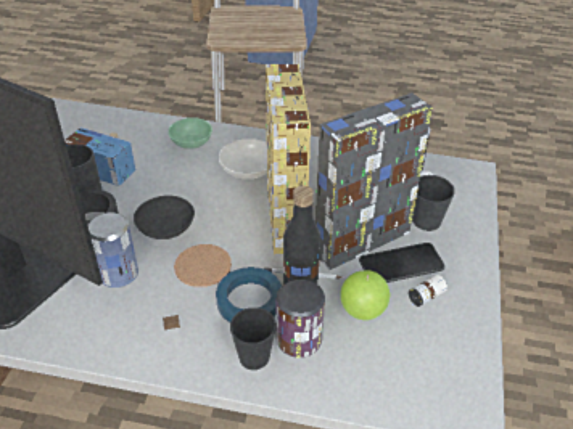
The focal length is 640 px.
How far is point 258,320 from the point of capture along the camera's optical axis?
100.2 cm

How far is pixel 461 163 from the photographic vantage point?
1388 millimetres

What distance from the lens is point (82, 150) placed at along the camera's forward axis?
50.31 inches

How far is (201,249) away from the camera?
1.19 meters

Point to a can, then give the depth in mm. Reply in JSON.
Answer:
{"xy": [300, 317], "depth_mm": 945}

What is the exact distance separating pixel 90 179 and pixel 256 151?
346 millimetres

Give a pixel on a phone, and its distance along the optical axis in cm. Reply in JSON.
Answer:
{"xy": [404, 262], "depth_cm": 115.6}

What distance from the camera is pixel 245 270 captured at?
3.679 ft

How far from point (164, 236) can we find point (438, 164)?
2.010ft

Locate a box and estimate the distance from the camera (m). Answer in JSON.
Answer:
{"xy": [369, 177], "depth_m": 1.050}

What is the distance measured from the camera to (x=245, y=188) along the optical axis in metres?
1.32

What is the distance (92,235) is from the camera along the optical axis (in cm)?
104.7

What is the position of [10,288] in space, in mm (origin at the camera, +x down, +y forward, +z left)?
(123, 1112, 462)

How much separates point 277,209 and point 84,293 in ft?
1.17

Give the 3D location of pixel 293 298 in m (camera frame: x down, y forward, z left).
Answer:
(0.125, 0.965, -0.012)

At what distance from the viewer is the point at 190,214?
4.034 ft
